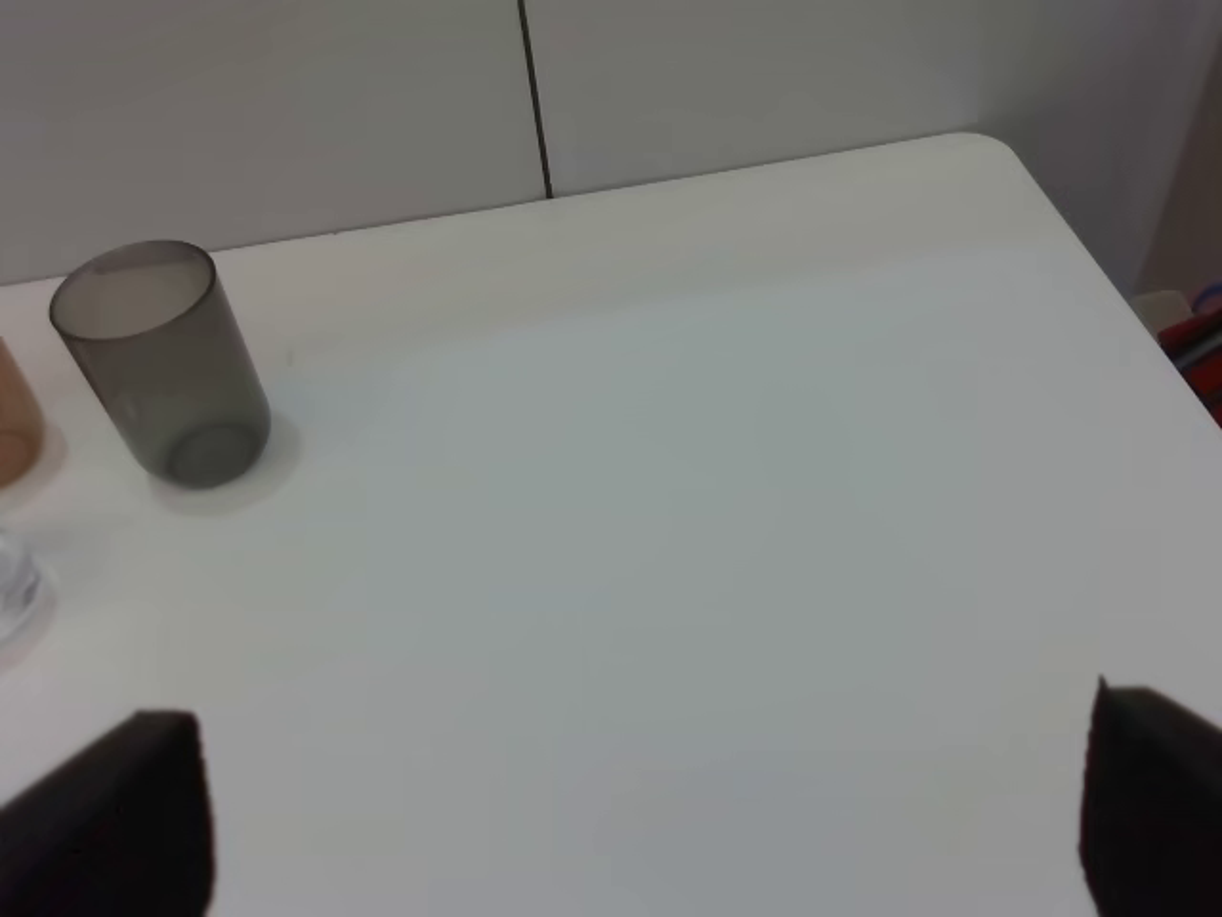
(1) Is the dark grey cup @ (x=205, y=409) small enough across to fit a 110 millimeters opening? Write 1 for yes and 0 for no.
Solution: 1
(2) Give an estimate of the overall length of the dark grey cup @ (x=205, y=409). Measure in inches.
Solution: 4.4 inches
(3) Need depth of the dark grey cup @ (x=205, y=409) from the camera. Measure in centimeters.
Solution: 50.5 centimeters
